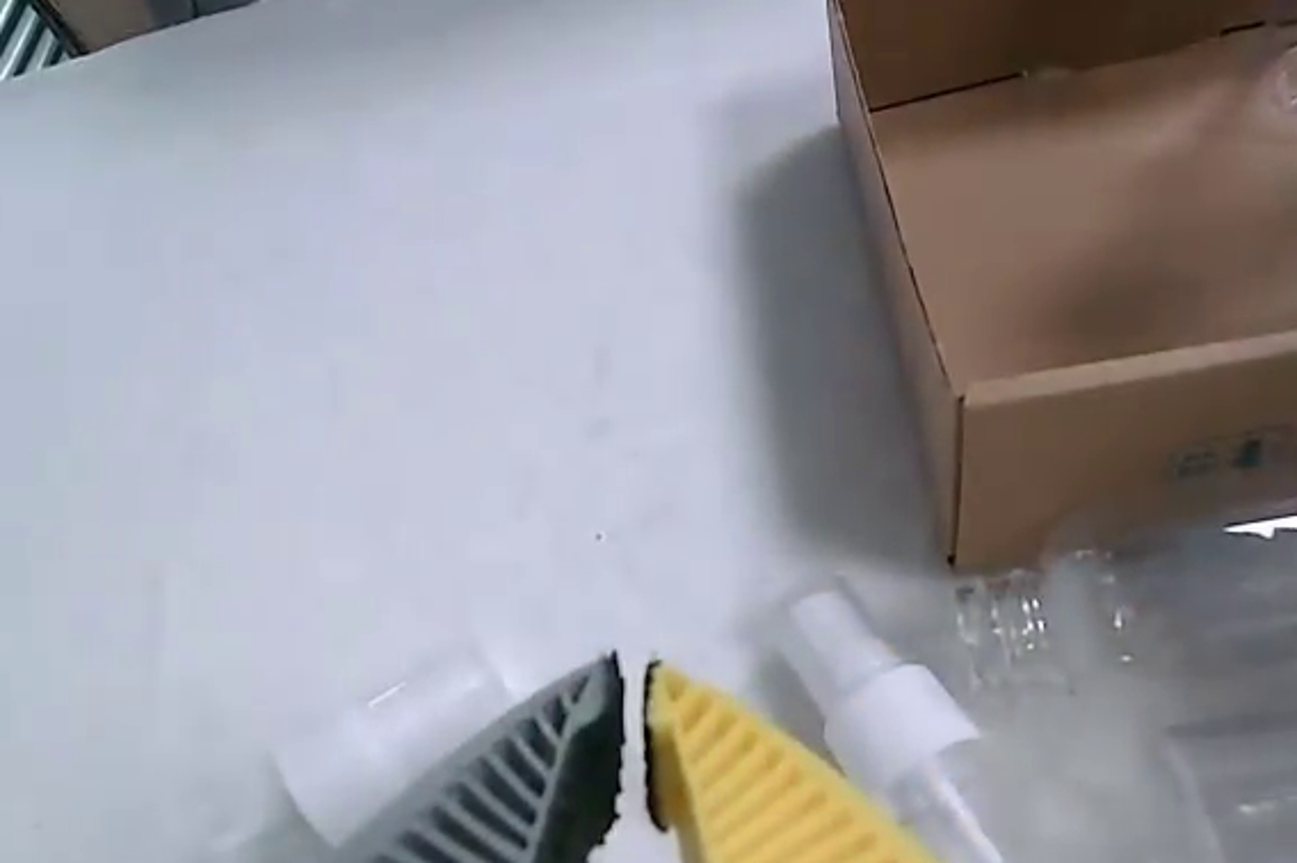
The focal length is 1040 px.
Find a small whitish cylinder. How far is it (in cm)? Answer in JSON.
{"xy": [375, 740], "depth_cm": 19.2}
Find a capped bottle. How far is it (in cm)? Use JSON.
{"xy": [884, 706], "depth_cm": 16.5}
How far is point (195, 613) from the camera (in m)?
0.225
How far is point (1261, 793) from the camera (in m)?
0.160
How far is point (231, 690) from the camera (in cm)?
21.3
